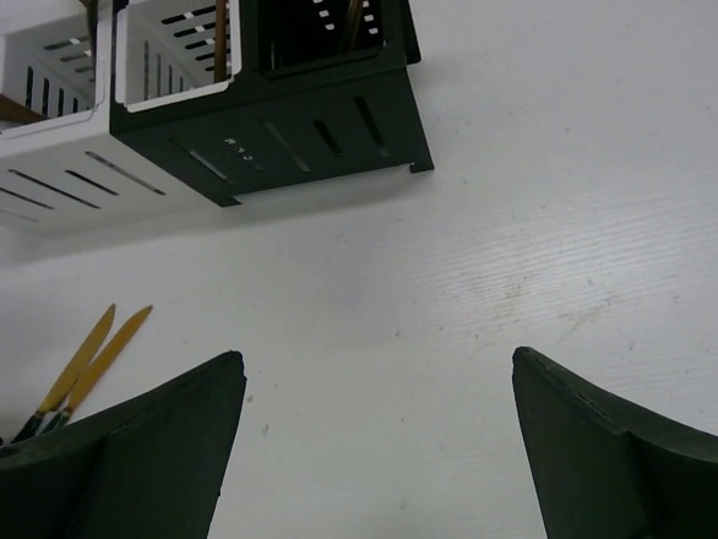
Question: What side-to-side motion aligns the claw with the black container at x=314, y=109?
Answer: left by 42 millimetres

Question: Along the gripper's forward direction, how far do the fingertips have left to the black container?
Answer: 192 millimetres

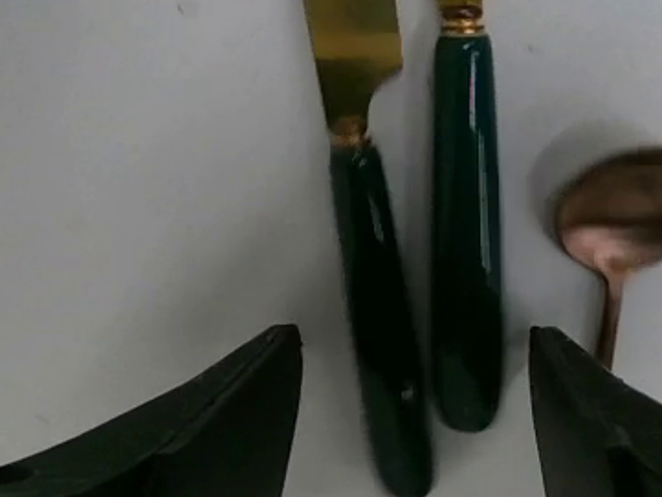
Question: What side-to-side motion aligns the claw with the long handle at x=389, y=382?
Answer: left by 4 millimetres

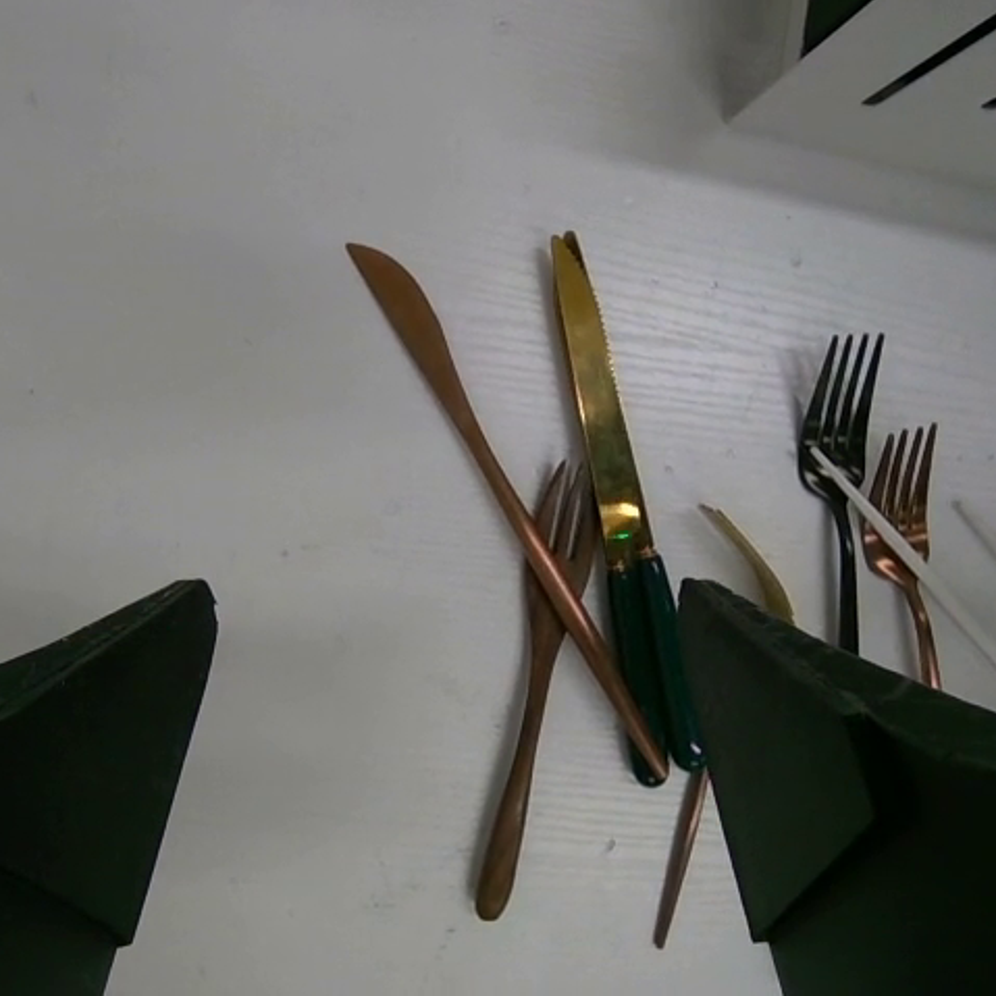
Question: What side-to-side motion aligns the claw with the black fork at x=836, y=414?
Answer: right by 142 millimetres

